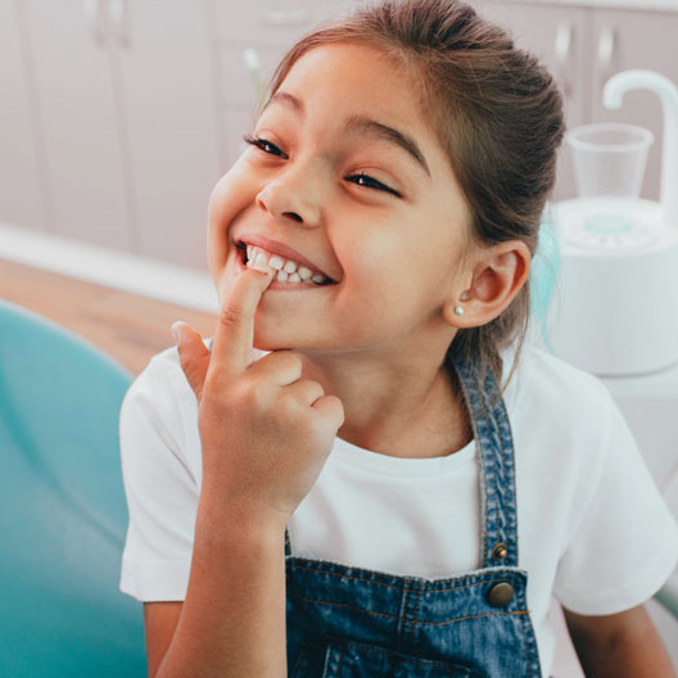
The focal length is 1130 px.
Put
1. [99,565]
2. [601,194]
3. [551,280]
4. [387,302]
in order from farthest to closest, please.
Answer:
[601,194], [551,280], [99,565], [387,302]

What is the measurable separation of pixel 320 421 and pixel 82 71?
2.87m

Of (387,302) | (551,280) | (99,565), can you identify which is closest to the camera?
(387,302)

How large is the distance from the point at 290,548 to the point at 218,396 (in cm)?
22

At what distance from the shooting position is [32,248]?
3.86 meters

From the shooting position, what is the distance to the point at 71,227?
12.3ft

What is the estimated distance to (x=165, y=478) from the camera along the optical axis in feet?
3.13

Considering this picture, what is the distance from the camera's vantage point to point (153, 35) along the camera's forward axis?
126 inches

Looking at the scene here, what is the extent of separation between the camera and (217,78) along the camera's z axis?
314cm

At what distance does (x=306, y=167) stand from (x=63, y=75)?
2.86m

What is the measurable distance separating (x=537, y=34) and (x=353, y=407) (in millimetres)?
1774

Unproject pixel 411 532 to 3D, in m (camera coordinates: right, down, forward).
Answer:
(0.06, 0.17, 0.99)

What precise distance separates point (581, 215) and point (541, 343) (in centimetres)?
24

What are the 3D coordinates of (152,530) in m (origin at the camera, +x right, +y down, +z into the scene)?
(-0.16, 0.16, 0.95)

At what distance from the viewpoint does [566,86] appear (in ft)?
8.46

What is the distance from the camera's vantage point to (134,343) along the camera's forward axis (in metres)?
3.11

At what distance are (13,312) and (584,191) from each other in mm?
838

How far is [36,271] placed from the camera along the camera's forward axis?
375 centimetres

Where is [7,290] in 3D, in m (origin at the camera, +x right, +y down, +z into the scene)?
(-1.06, -0.15, 3.59)

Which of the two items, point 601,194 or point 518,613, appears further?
point 601,194

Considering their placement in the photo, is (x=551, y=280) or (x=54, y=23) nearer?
(x=551, y=280)

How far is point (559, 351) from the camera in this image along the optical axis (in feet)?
4.63

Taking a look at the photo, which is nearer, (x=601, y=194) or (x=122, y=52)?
(x=601, y=194)
